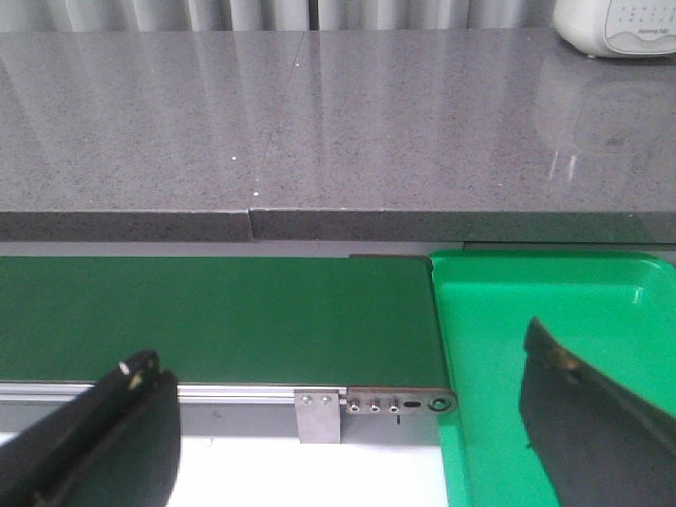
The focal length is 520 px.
<question>what's the real distance the surface at (165, 36) to the surface at (400, 249)
In inches, please. Return JSON.</question>
<answer>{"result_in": 28.3}</answer>
<question>Can you tell me which is farther away, the surface at (562, 492) or the surface at (165, 36)? Return JSON.</question>
<answer>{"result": "surface at (165, 36)"}</answer>
<question>Estimate how far the surface at (562, 492) lies from the surface at (387, 480) in the physical scene. In inches, please. Return JSON.</question>
<answer>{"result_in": 13.0}</answer>
<question>Does the surface at (400, 249) or the surface at (85, 82) sit farther from the camera? Return JSON.</question>
<answer>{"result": "surface at (85, 82)"}</answer>
<question>What's the range from the camera to the surface at (387, 480) in inches? Return JSON.</question>
<answer>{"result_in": 15.7}</answer>
<question>How far is the surface at (454, 151) from me, looking through this camera in inches? Return JSON.</question>
<answer>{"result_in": 24.2}</answer>
<question>Please report the distance between the lens and the surface at (568, 21). In inches, please. Return JSON.</question>
<answer>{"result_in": 33.1}</answer>
